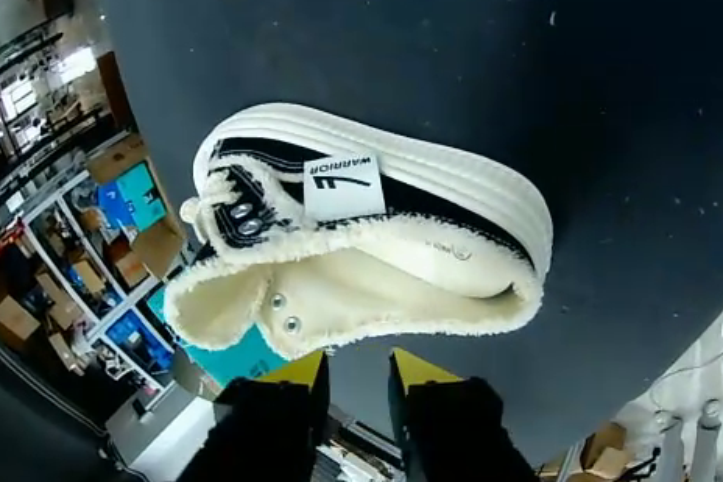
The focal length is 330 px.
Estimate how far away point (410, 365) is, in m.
0.091
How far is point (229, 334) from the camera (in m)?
0.173
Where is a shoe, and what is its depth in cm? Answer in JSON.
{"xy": [363, 233], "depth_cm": 12.7}
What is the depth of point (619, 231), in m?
0.120
